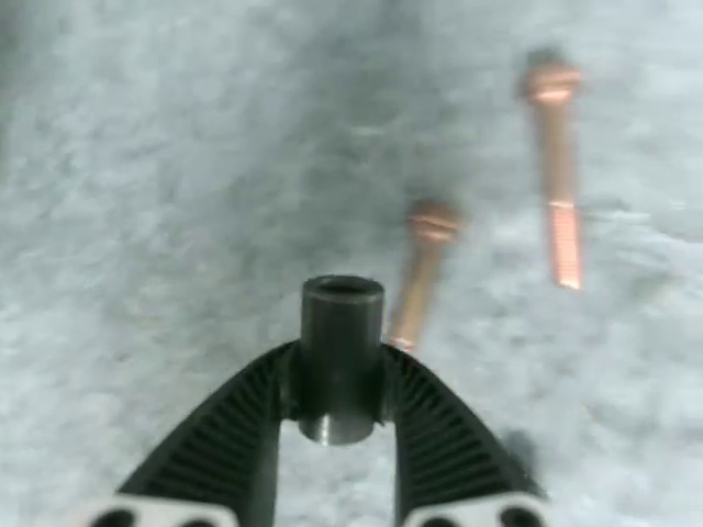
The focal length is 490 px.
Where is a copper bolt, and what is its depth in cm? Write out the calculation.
Position in the image: (553, 81)
Edge pixels: (553, 63), (554, 276)
Size in pixels = √((554 - 553)² + (276 - 63)²) = 213 px
True size ≈ 6.9 cm
Depth = focal length · true size / size in pixels = 490 · 6.9 / 213 = 15.9 cm
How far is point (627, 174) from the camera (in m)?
0.17
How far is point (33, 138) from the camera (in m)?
0.15
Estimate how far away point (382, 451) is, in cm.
16.1
